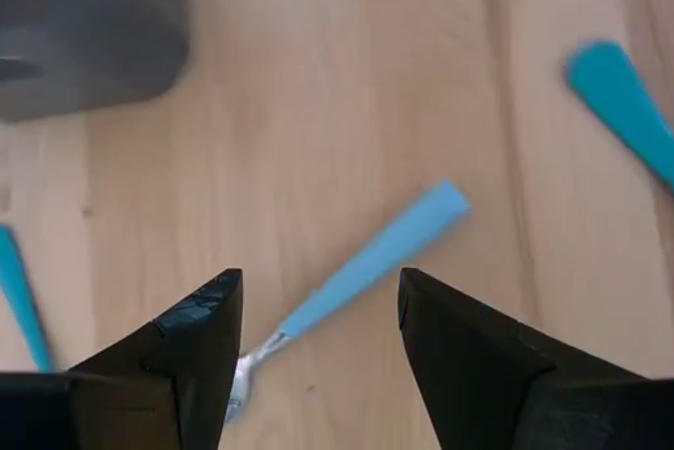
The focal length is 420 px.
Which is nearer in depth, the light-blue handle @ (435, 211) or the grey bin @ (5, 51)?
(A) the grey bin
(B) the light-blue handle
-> A
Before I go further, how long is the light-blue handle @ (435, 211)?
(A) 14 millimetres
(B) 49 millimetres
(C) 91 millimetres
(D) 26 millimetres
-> C
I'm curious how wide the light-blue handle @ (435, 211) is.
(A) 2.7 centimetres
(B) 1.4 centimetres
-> B
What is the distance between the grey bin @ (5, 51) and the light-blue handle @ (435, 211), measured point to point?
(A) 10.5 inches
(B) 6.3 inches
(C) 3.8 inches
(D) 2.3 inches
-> B
